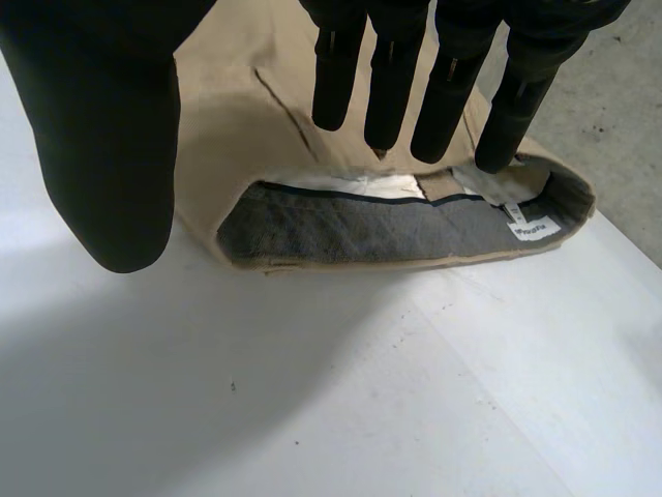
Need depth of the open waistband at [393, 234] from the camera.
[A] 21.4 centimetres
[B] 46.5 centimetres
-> [A] 21.4 centimetres
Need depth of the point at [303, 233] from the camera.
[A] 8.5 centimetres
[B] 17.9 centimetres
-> [B] 17.9 centimetres
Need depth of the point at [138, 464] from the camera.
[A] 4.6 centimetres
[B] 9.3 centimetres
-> [B] 9.3 centimetres
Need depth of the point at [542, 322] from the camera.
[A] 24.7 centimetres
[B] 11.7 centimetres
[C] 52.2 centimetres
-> [A] 24.7 centimetres
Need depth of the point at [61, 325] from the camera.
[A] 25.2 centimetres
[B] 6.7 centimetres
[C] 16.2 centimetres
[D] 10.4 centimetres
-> [D] 10.4 centimetres
